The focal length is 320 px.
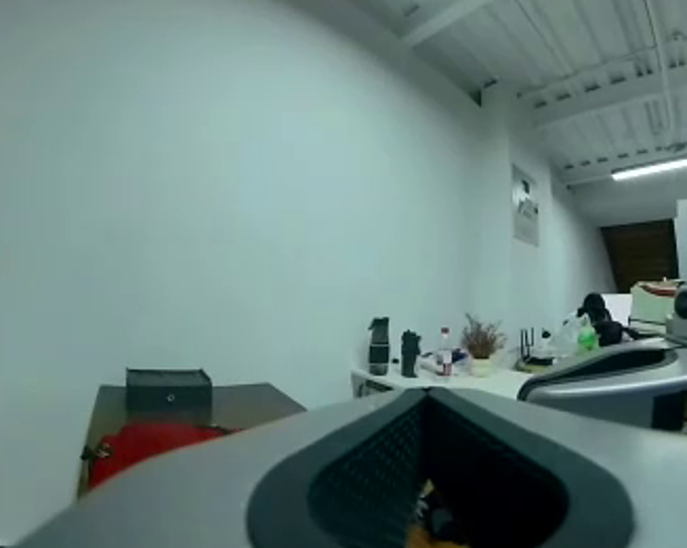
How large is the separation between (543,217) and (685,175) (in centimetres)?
254.8

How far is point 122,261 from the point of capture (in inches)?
38.14

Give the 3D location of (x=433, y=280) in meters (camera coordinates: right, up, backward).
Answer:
(0.518, -0.042, -1.784)

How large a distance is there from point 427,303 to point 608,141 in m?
2.953

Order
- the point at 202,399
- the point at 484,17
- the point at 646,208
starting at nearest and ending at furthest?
the point at 202,399
the point at 484,17
the point at 646,208

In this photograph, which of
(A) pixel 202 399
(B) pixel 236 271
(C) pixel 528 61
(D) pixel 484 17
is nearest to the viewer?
(A) pixel 202 399

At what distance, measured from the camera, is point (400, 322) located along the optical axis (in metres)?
1.632

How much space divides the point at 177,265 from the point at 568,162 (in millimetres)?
4143

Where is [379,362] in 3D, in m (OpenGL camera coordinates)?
(0.146, -0.383, -1.353)

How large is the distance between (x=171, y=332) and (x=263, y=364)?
356 mm

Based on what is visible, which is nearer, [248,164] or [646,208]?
[248,164]

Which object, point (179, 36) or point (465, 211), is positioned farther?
point (465, 211)

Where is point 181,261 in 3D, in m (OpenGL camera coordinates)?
(-0.556, 0.035, -1.074)

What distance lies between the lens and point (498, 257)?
1961 millimetres

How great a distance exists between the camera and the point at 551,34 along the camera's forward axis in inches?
56.96

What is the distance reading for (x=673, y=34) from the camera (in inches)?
39.62

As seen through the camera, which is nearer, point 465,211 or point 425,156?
point 425,156

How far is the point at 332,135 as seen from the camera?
1401mm

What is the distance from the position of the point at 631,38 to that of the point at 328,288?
2.540m

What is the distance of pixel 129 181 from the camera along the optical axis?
96.7cm

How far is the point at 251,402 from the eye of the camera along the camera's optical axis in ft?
3.288

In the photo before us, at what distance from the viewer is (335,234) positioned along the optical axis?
4.655 ft

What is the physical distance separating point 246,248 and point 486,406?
119.0 cm
